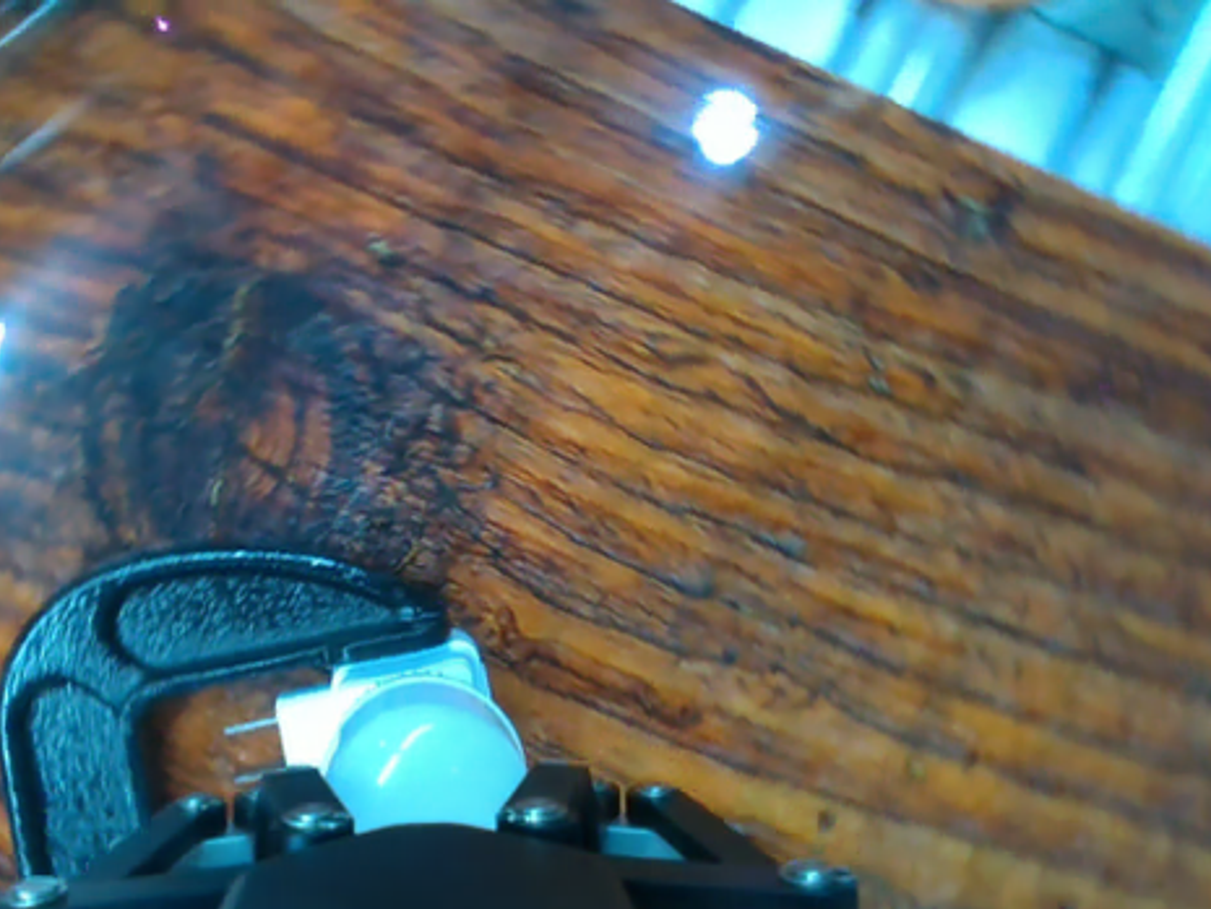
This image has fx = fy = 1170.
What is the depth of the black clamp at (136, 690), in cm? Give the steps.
True size ≈ 11.8 cm
Edges: (3, 776), (337, 562)
Size in pixels = √((337 − 3)² + (776 − 562)²) = 397 px
Distance = focal length × true size / size in pixels = 1170 × 11.8 / 397 = 34.8 cm
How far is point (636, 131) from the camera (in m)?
0.369
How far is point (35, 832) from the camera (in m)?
0.354
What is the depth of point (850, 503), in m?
0.374
